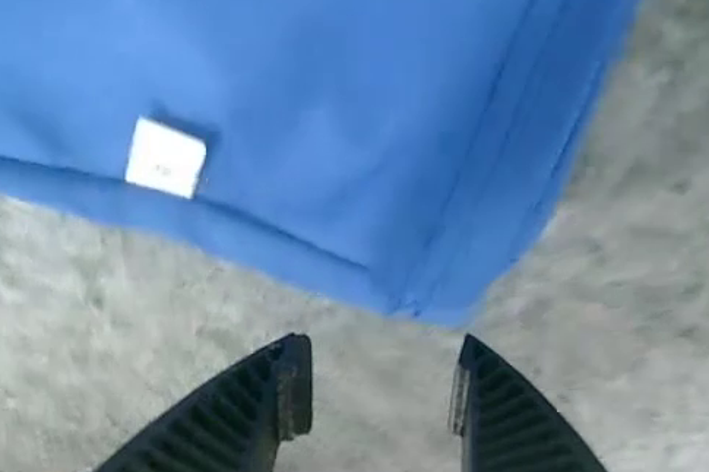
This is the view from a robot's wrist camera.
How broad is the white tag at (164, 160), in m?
0.017

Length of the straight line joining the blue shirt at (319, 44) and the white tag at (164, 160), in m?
0.047

